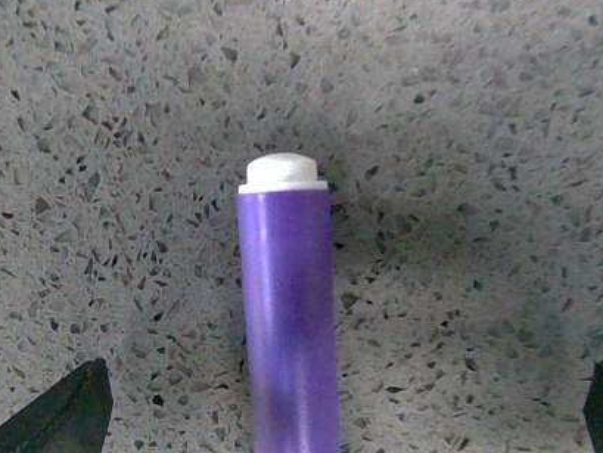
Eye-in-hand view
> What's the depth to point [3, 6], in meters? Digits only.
0.109
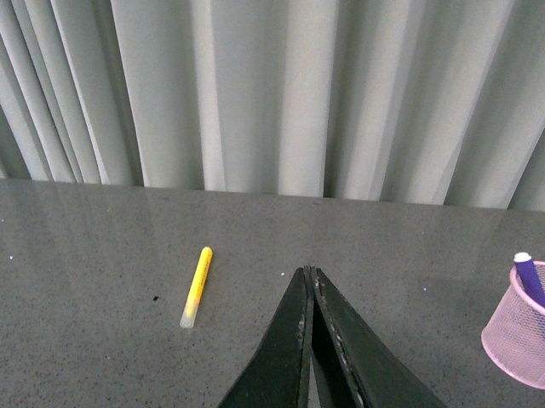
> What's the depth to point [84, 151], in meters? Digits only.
0.653
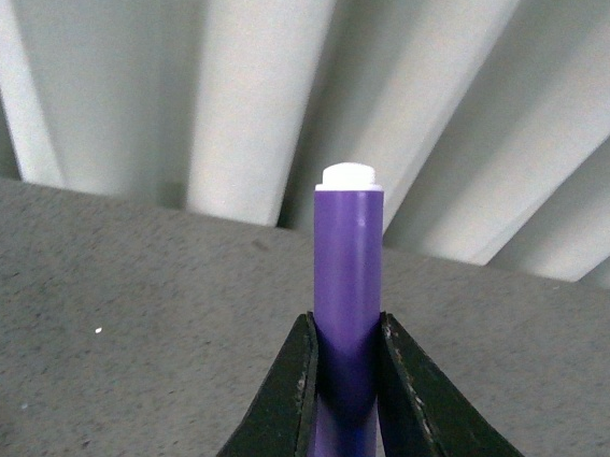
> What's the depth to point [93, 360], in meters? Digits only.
0.281
